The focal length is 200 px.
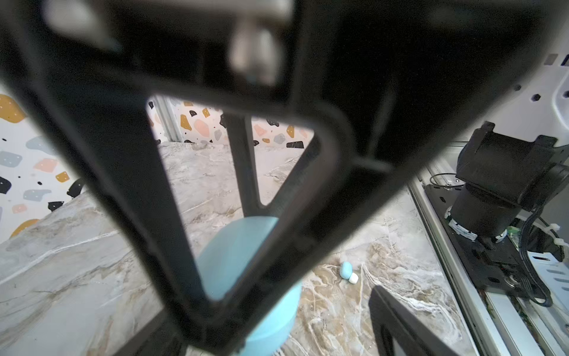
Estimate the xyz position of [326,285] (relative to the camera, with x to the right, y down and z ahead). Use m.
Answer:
(0.058, 0.120, 0.255)

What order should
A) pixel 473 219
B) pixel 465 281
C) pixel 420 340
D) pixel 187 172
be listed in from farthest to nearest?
pixel 187 172 > pixel 473 219 > pixel 465 281 > pixel 420 340

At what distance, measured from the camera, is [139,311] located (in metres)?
0.24

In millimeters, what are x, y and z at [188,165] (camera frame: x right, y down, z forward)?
(-247, -49, 528)

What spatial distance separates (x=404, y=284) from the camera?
249mm

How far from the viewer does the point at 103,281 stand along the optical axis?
0.28 meters

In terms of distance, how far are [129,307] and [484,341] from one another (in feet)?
1.32

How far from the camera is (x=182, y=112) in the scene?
2.201ft

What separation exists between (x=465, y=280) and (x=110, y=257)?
0.50 meters

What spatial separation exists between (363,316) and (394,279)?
67mm

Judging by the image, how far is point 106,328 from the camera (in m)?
0.23

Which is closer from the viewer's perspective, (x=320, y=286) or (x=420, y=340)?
(x=420, y=340)

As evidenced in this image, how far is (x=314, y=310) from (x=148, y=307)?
0.668ft

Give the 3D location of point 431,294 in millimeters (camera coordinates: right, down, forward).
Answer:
(181, 123, 239)

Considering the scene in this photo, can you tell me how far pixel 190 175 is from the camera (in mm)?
488

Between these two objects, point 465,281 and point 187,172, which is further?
point 187,172

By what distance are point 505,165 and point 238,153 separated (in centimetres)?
32.2

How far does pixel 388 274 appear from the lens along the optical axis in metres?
0.26

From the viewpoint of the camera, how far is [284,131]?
2.057 feet

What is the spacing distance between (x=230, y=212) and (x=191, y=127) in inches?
17.94

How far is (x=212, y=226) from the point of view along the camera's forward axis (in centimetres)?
34.9

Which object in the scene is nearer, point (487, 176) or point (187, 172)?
point (487, 176)

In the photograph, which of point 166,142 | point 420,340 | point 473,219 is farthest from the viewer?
point 166,142
